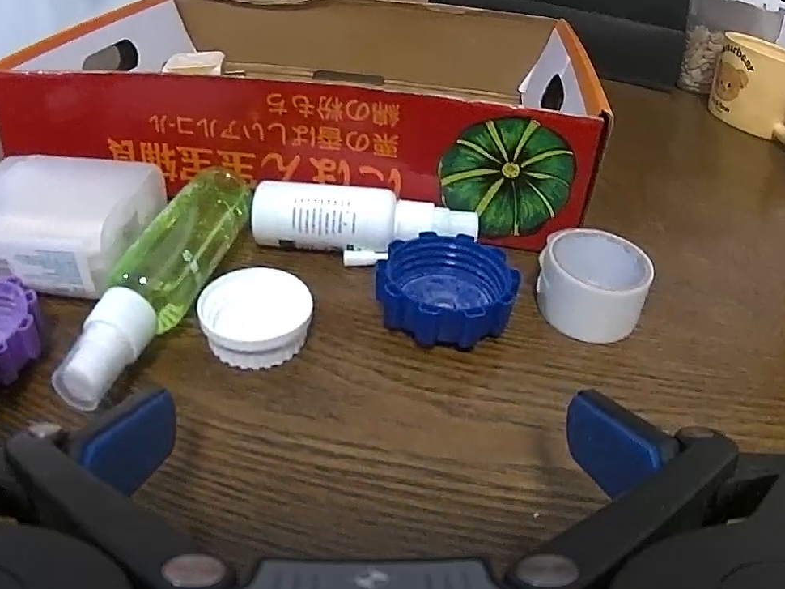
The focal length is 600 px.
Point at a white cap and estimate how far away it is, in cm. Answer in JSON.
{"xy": [256, 305], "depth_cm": 21.1}
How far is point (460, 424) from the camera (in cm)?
19.1
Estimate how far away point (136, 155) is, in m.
0.290
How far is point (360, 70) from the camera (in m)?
0.476
